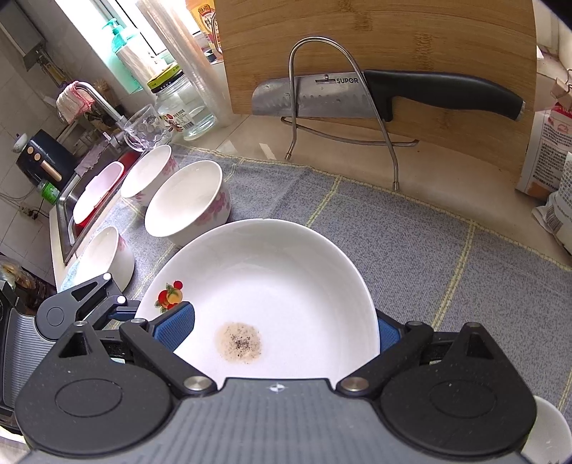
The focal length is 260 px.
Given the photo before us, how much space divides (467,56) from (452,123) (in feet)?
0.20

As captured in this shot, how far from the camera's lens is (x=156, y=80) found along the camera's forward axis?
1.225 ft

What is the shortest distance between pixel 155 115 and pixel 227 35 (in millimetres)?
284

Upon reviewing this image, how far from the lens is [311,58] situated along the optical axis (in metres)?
0.21

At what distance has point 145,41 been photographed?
0.55 m

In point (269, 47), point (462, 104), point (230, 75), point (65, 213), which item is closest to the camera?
point (462, 104)

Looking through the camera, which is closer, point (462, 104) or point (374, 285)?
point (462, 104)

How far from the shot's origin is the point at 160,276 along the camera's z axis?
0.17 metres

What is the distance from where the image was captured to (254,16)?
215mm

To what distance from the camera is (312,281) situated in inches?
5.75

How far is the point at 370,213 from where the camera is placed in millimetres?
237

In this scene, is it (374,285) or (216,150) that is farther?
(216,150)

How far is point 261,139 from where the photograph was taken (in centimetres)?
37.4

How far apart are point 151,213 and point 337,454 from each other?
1.036ft

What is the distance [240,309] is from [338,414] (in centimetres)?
12.2

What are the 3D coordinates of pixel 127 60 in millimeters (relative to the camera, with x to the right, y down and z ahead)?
(-309, -381, 386)

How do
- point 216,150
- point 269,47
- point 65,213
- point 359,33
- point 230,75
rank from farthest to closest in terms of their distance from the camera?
point 65,213
point 216,150
point 230,75
point 269,47
point 359,33

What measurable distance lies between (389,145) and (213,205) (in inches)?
7.06

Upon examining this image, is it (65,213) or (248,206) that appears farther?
(65,213)

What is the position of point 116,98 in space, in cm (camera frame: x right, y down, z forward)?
(-62.9, -57.3, 78.5)

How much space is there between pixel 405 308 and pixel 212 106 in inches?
16.94

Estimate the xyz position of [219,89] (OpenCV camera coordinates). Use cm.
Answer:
(-9.8, -26.7, 39.3)

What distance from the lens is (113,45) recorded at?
545 mm
